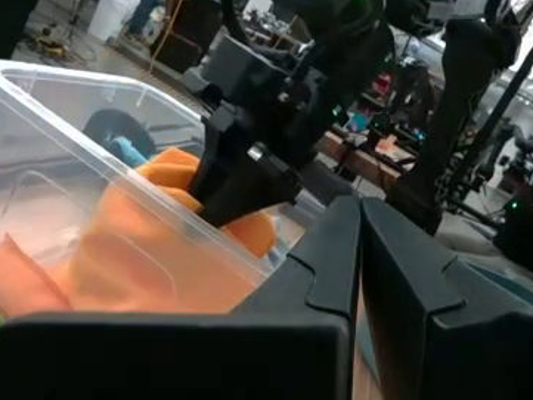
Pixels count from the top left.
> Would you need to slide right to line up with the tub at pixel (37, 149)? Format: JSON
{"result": false}
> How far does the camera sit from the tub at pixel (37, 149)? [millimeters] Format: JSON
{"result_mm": 307}
